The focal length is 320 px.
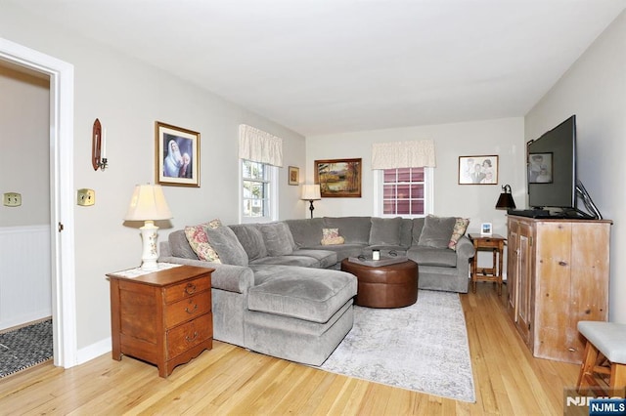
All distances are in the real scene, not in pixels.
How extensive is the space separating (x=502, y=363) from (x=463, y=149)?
365 centimetres

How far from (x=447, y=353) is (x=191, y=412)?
187cm

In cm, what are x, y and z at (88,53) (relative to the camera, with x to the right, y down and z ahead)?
(-173, -119, 246)

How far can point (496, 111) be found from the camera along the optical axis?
452 cm

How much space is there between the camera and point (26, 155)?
10.8 feet

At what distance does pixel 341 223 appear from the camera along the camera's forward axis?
547 centimetres

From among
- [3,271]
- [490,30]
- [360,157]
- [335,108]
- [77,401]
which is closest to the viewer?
[77,401]

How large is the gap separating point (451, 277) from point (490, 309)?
68cm

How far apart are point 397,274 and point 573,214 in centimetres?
164

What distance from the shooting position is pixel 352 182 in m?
5.87

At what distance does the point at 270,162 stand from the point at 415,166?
241 centimetres

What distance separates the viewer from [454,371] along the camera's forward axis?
223 centimetres

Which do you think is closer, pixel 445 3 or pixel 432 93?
pixel 445 3

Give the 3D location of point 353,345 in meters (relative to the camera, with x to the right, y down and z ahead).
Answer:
(0.34, 1.14, 2.65)

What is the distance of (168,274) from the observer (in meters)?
2.40

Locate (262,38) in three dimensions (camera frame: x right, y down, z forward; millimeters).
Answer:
(-388, -1308, 2461)

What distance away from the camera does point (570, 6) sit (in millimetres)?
2070

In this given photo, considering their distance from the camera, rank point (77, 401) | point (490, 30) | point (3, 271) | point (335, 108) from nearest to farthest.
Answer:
1. point (77, 401)
2. point (490, 30)
3. point (3, 271)
4. point (335, 108)

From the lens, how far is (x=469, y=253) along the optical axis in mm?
4133

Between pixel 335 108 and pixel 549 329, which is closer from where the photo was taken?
pixel 549 329

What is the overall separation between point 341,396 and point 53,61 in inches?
117

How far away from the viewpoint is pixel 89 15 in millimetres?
2154
